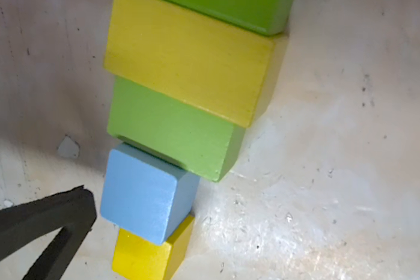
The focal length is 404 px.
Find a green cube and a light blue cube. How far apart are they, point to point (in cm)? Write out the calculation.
Green cube: at (169, 124), depth ≈ 15.4 cm
Light blue cube: at (145, 194), depth ≈ 16.0 cm
Offset in the image plane ≈ 2.8 cm
Depth offset = 16.0 − 15.4 = 0.6 cm
Straight-line distance = √(offset in the image plane² + depth offset²) = √(2.8² + 0.6²) = 2.9 cm
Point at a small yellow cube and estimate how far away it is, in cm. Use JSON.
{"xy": [149, 255], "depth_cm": 17.1}
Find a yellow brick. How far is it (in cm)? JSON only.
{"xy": [190, 57], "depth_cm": 14.1}
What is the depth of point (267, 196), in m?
0.177
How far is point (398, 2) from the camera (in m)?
0.144
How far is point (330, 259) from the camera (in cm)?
17.5
